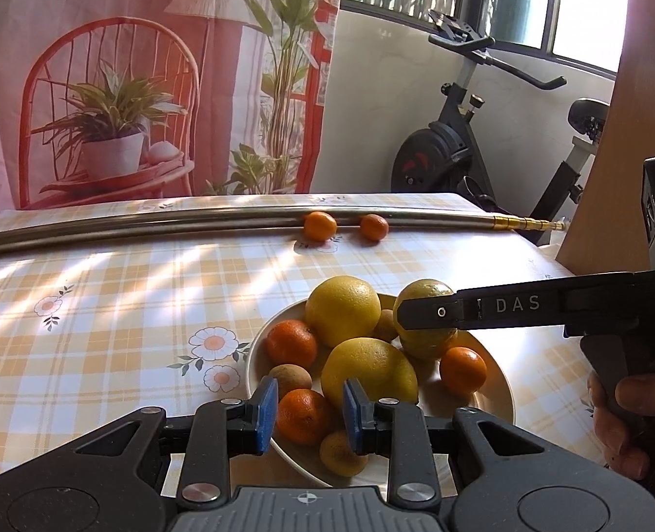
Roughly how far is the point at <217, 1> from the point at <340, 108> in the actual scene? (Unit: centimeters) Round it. 91 centimeters
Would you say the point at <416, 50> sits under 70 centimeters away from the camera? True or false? false
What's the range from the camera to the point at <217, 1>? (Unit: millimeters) 626 millimeters
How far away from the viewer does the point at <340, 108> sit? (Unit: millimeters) 1479 millimeters
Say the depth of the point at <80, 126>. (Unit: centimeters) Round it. 53 centimeters
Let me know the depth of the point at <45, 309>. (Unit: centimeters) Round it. 27 centimeters
